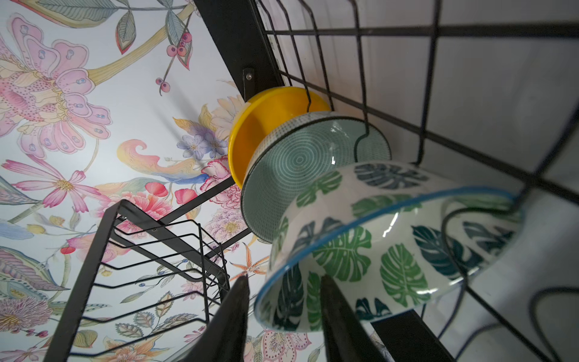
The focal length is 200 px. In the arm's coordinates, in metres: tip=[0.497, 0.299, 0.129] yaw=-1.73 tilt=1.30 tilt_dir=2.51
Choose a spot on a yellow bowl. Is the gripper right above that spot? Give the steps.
Yellow bowl: at (280, 103)
Spot straight below the gripper: (279, 288)
Error right in the picture ≈ -0.092 m
Error up in the picture ≈ -0.068 m (measured parallel to the ground, though from here the point appears above the landing spot)
Picture right, in the arm's axes = (cos(yaw), sin(yaw)) = (cos(-1.73), sin(-1.73)) = (-0.159, -0.987)
Picture up, in the arm's axes = (-sin(yaw), cos(yaw)) = (0.987, -0.159)
Move = error right * picture right + error up * picture up = -0.092 * (-0.159, -0.987) + (-0.068) * (0.987, -0.159) = (-0.052, 0.102) m
Goal = tip + move = (0.497, 0.299) + (-0.052, 0.102) = (0.445, 0.401) m
Length of the move = sqrt((-0.052)^2 + 0.102^2) = 0.114 m
Lined up (within 0.02 m)? 0.114 >= 0.02, so no
